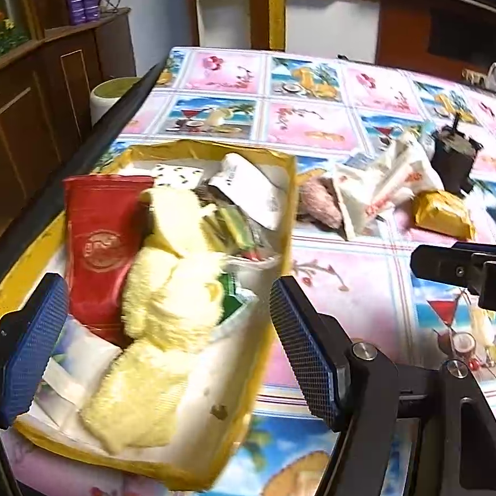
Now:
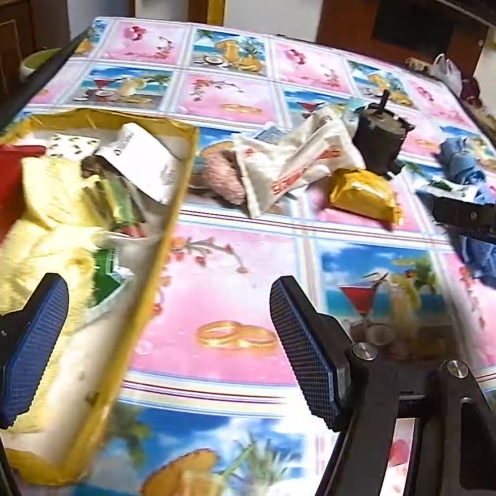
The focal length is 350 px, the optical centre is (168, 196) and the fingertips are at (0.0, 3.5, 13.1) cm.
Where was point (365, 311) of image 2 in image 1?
[449, 322]
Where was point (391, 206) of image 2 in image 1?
[467, 223]
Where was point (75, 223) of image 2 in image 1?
[202, 249]
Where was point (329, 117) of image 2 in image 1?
[410, 142]
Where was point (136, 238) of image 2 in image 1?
[256, 262]
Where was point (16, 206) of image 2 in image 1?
[136, 234]
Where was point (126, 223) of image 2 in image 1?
[247, 248]
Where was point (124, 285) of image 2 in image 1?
[245, 306]
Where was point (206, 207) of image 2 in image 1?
[307, 231]
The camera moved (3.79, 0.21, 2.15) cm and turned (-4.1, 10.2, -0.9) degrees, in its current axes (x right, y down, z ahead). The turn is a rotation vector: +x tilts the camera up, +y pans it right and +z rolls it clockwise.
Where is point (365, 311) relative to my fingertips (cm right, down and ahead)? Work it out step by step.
In image 1: (449, 322)
Lens distortion: too large to triangulate
Depth ≈ 22.1 cm
Right of the camera ≈ 14.7 cm
Down from the camera ≈ 8.6 cm
Offset = (right, down, depth) − fingertips = (14.7, 8.6, 22.1) − (0.0, 3.5, 13.1) = (14.7, 5.1, 9.0) cm
Between the fingers? no
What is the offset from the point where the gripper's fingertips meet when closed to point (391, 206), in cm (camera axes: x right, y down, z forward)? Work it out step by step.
In image 1: (467, 223)
Lens distortion: too large to triangulate
Depth ≈ 27.3 cm
Right of the camera ≈ 20.4 cm
Down from the camera ≈ 0.9 cm
Offset = (right, down, depth) − fingertips = (20.4, 0.9, 27.3) − (0.0, 3.5, 13.1) = (20.4, -2.6, 14.2) cm
Between the fingers? no
